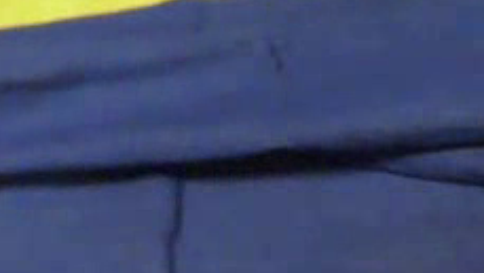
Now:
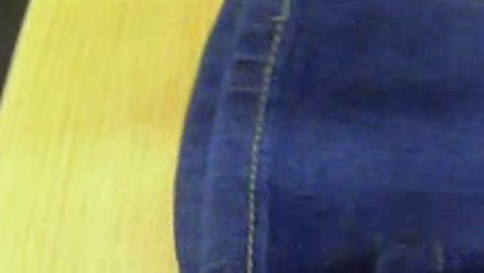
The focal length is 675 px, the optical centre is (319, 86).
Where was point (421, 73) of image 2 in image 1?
out of view
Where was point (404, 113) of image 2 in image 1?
out of view
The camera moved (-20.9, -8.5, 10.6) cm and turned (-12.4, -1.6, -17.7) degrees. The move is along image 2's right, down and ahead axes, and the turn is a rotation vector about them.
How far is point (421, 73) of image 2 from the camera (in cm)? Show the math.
In image 1: out of view, so can't triangulate
Estimated depth ~ 16.3 cm
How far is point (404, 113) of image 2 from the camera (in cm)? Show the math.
In image 1: out of view, so can't triangulate
Estimated depth ~ 15.7 cm
